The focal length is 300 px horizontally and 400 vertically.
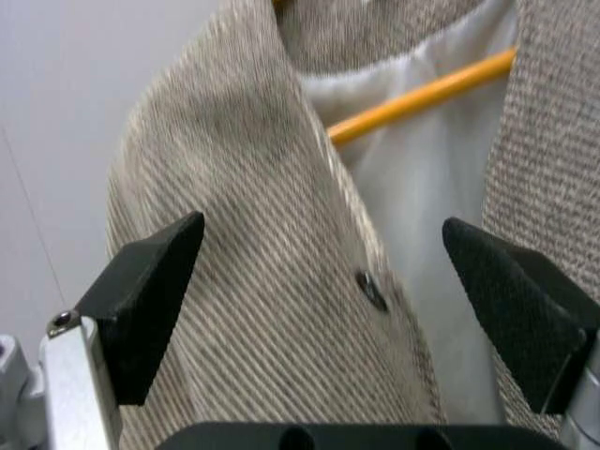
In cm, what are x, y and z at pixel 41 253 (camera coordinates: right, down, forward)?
(-40.5, 3.2, 47.7)

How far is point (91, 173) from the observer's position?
0.523 metres

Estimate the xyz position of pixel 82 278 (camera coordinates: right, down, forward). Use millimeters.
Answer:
(-362, 66, 508)

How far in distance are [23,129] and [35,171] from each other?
5.1cm

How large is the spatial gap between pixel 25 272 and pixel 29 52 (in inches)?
10.47

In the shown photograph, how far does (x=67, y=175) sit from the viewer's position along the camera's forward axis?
503mm

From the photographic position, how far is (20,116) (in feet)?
1.556

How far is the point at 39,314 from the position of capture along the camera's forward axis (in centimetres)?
47.1

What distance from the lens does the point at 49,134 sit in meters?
0.493

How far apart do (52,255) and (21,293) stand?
0.182 ft

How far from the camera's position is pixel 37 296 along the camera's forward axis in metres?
0.471

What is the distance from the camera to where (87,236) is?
20.31 inches

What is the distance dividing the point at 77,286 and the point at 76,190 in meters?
0.121

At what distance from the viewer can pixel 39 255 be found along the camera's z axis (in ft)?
1.559
